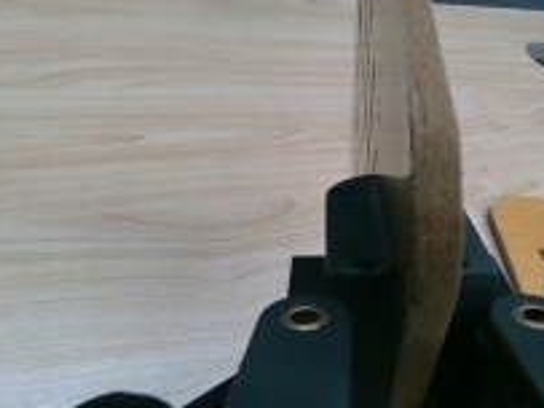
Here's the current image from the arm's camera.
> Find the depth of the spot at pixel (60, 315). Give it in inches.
9.9
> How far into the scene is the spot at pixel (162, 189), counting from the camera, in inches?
12.2
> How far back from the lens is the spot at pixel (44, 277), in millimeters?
263
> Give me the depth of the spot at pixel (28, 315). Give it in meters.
0.250
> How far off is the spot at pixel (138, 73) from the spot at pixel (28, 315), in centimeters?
17.8
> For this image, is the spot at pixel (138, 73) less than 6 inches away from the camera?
nope
